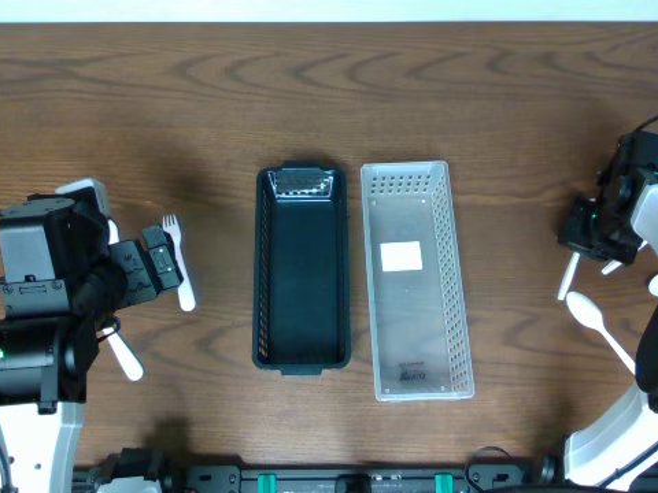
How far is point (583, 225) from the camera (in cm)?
85.2
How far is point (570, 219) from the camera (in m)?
0.858
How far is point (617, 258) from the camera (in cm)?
84.4
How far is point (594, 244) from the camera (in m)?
0.838
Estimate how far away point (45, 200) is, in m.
0.525
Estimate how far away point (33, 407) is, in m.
0.428
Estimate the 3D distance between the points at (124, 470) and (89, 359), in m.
0.261
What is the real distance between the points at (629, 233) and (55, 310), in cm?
63.7
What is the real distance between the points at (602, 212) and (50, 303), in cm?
64.4
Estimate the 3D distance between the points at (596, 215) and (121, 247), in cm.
58.5
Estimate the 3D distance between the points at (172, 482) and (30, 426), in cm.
31.2
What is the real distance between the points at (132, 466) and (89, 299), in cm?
25.4
